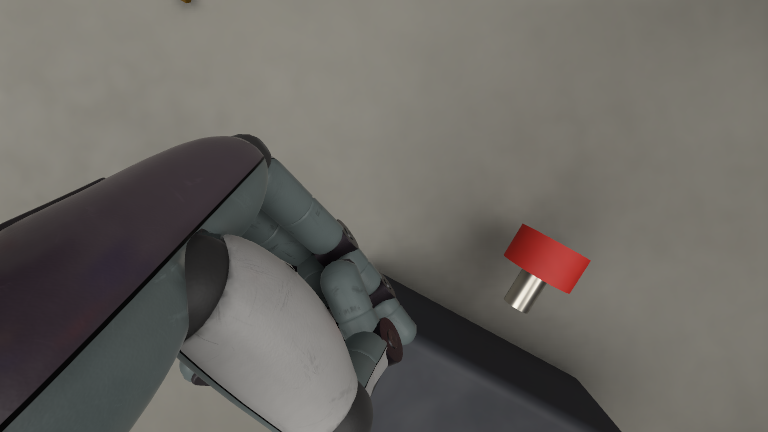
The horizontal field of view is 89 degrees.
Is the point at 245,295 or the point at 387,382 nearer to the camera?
the point at 245,295

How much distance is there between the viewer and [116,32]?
302 mm

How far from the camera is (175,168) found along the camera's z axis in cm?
8.9

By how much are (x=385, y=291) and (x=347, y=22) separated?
220 mm

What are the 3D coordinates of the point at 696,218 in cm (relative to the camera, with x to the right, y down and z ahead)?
(24.8, 0.2, 31.2)

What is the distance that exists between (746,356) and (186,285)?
435mm

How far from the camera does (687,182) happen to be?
0.308m

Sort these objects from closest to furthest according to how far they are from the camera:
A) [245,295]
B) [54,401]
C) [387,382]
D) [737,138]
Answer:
[54,401]
[245,295]
[387,382]
[737,138]

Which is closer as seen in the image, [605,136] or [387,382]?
[387,382]

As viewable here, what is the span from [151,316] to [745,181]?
40.4 centimetres

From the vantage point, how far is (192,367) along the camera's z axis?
8.1 centimetres

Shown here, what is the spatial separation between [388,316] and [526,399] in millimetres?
123

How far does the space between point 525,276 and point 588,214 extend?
0.097 metres

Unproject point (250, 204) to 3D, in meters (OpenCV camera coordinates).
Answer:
(-0.035, -0.003, 0.104)

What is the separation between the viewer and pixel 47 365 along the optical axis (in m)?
0.050

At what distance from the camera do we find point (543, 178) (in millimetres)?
310

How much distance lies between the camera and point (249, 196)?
0.104 meters

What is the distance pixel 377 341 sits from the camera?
0.133 meters

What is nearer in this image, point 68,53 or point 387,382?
point 387,382

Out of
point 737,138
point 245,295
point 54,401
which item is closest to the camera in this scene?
point 54,401

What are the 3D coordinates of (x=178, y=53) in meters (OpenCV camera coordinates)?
(-0.158, -0.125, 0.303)

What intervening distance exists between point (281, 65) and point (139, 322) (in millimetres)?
278

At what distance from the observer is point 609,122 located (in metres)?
0.303
